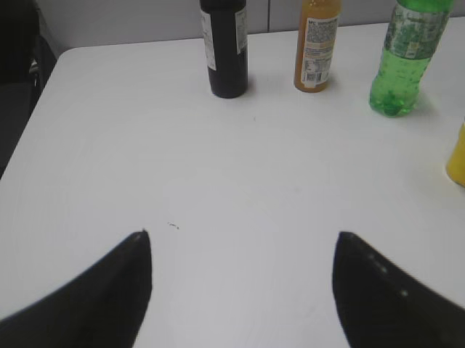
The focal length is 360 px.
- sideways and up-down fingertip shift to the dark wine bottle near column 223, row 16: Left 0.02m, then up 0.09m.
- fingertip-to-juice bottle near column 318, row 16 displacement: Right 0.10m, then up 0.09m, then forward 0.38m.
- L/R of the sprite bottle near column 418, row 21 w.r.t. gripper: Right.
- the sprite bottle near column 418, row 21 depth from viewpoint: 0.38m.
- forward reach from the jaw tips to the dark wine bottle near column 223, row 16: 0.38m.
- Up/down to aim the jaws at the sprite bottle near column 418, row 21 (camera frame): Up.
